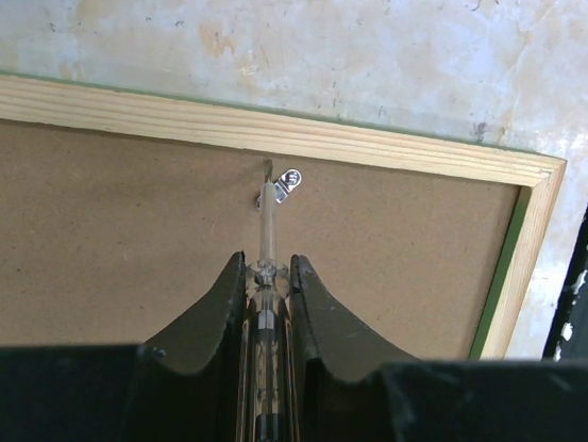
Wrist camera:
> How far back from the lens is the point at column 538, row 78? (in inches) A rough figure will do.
About 9 inches
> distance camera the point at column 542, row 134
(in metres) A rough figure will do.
About 0.24 metres
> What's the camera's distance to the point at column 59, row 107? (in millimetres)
About 157 millimetres
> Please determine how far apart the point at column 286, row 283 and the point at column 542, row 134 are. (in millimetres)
About 179 millimetres
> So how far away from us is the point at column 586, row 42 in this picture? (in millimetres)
About 226 millimetres
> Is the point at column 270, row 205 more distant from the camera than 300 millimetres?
No
